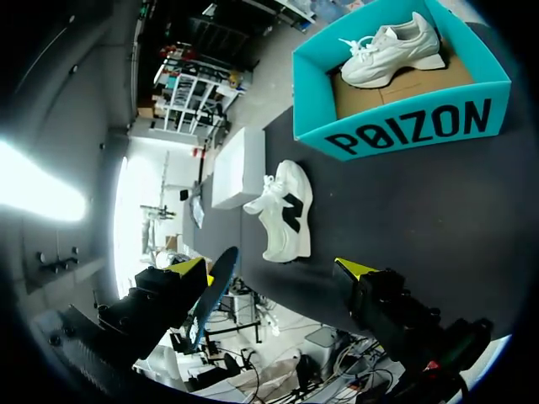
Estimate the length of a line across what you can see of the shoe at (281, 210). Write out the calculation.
Real size ~ 24.0 cm
Edges: (268, 176), (300, 255)
Size in pixels = sqrt((300 - 268)**2 + (255 - 176)**2) = 85 px
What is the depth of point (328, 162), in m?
0.45
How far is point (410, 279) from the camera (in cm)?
23.5
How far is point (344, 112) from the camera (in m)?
0.39
